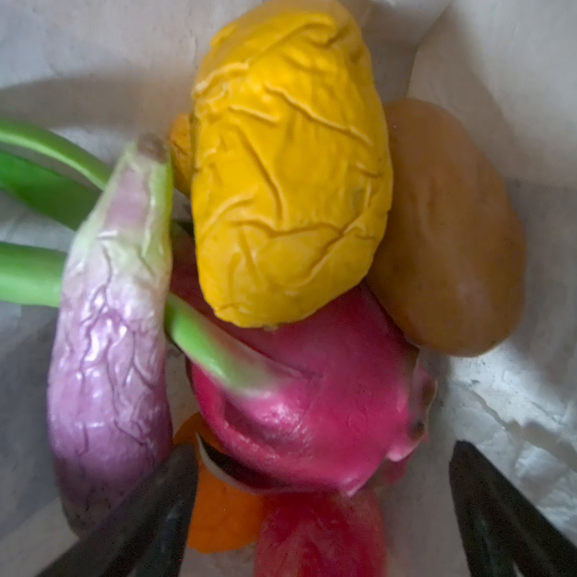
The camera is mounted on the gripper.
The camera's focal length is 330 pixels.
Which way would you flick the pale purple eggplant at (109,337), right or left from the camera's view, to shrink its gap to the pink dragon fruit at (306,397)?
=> right
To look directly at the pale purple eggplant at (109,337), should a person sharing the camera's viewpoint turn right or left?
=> left
